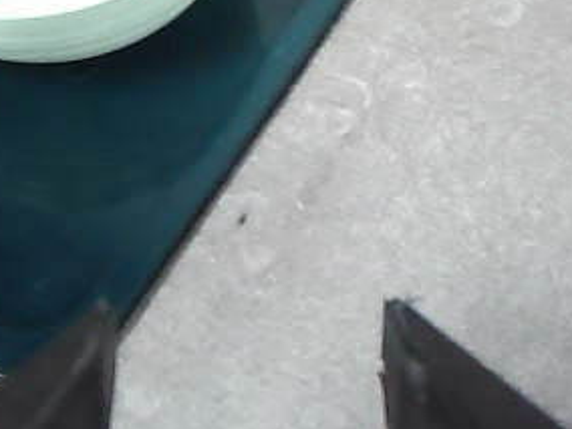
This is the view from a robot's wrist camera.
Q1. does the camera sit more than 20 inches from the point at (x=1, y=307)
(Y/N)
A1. N

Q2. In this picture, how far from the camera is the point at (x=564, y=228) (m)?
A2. Approximately 0.273 meters.

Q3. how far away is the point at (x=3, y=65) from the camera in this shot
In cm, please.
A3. Around 29.1 centimeters.

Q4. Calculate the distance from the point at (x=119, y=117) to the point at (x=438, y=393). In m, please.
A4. Roughly 0.201 meters in a straight line.

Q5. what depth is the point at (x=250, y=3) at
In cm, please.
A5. Maybe 30.3 centimeters.

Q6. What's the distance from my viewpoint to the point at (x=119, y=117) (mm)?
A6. 283 millimeters or so.

